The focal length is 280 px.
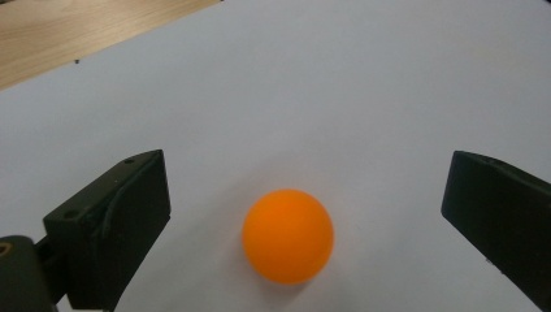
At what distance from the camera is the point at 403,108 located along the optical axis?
20.0 cm

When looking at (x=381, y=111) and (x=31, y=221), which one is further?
(x=381, y=111)

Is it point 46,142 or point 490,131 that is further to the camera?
point 490,131

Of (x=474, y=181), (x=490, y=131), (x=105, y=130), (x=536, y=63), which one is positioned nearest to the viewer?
(x=474, y=181)

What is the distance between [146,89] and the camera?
175 mm

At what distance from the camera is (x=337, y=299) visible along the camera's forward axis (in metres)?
0.138

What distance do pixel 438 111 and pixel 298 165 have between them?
0.386ft

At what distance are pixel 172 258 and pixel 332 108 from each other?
132 mm

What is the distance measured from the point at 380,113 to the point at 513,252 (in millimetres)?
135

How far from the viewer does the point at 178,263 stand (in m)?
0.135

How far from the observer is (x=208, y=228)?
144mm

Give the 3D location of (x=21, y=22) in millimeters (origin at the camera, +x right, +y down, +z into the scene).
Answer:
(-189, -99, 209)

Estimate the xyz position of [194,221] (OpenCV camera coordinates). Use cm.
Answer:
(-4.2, 3.3, 14.4)

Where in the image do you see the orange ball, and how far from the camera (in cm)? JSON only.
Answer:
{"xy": [289, 235], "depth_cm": 11.4}

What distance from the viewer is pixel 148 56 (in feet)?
0.612

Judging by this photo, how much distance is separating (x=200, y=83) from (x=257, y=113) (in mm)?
43

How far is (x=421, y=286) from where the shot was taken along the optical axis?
147mm

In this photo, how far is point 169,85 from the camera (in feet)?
0.588
